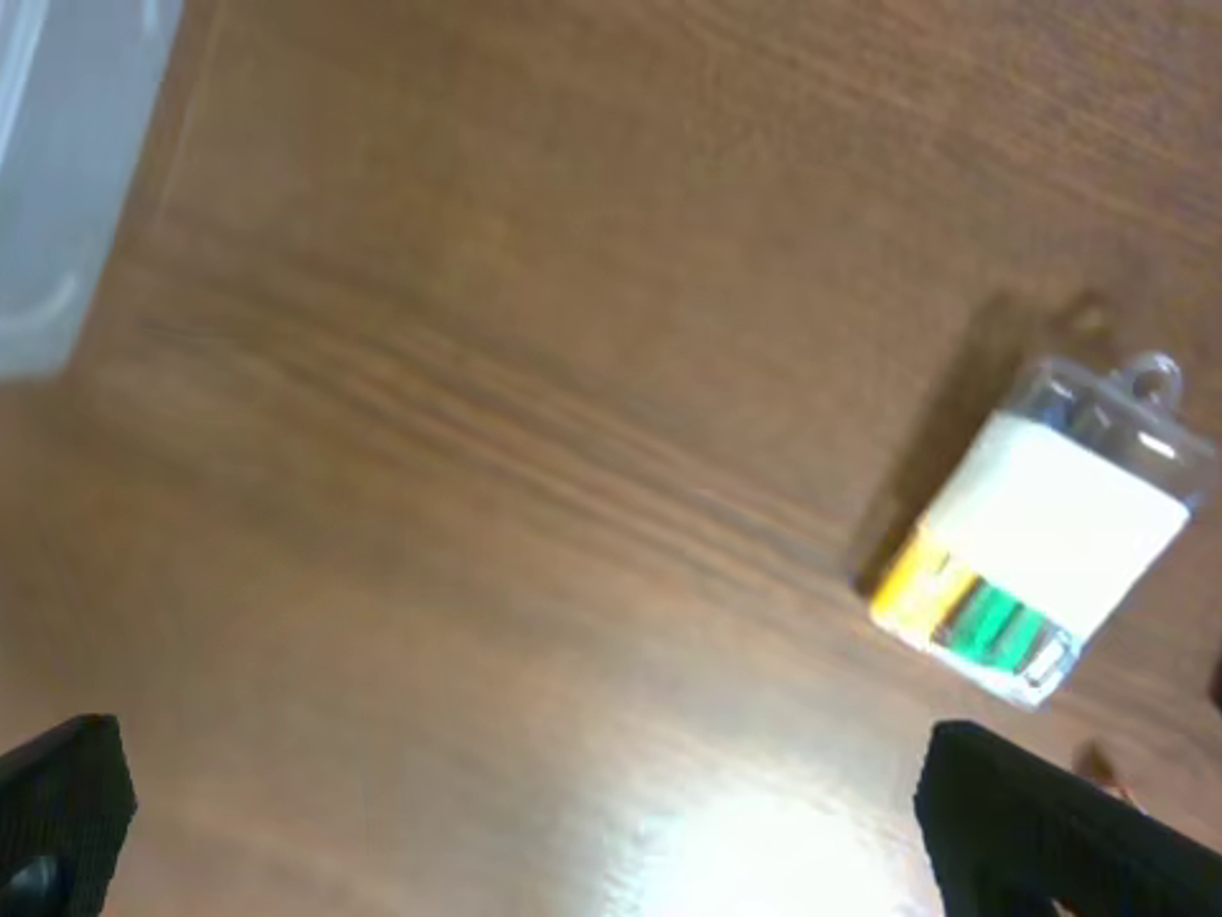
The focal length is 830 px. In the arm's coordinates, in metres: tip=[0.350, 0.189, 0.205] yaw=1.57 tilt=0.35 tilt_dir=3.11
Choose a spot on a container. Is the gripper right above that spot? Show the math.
Container: at (1078, 485)
Spot straight below the gripper: (509, 503)
Error right in the picture: about 0.187 m
Error up in the picture: about 0.013 m
Picture right, in the arm's axes = (cos(yaw), sin(yaw)) = (cos(1.57), sin(1.57)) = (0.001, 1.000)
Picture up, in the arm's axes = (-sin(yaw), cos(yaw)) = (-1.000, 0.001)
Move = error right * picture right + error up * picture up = 0.187 * (0.001, 1.000) + 0.013 * (-1.000, 0.001) = (-0.013, 0.187) m
Goal = tip + move = (0.350, 0.189) + (-0.013, 0.187) = (0.337, 0.376) m
Length of the move = sqrt((-0.013)^2 + 0.187^2) = 0.187 m
Lined up (within 0.02 m)? 0.187 >= 0.02, so no
